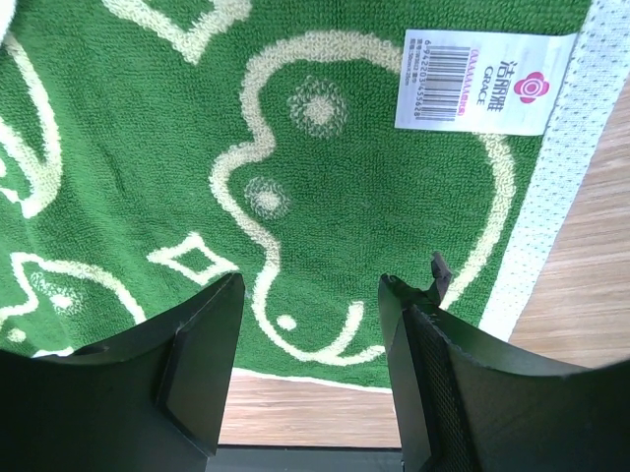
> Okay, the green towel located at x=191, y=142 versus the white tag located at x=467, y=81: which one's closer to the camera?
The white tag
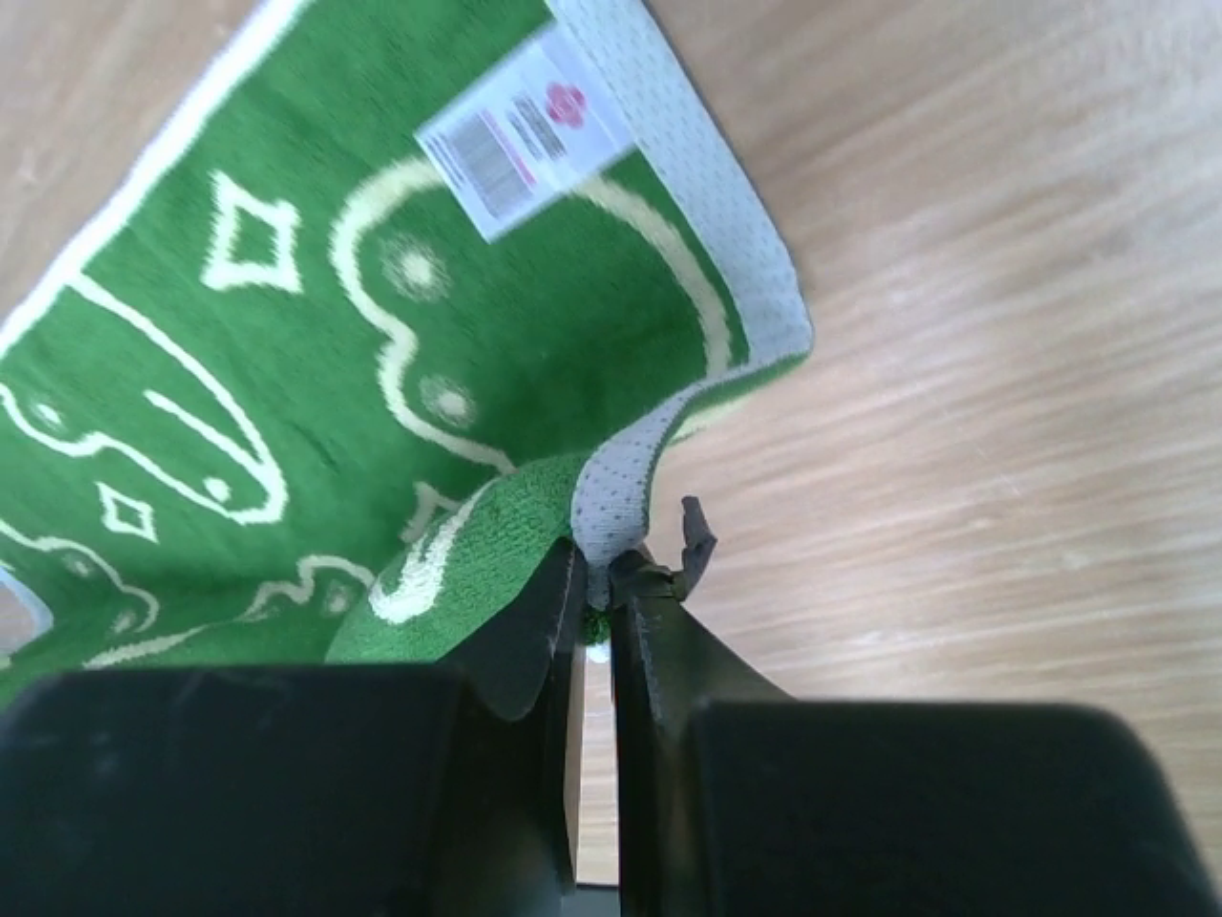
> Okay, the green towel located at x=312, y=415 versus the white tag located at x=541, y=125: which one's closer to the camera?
The white tag
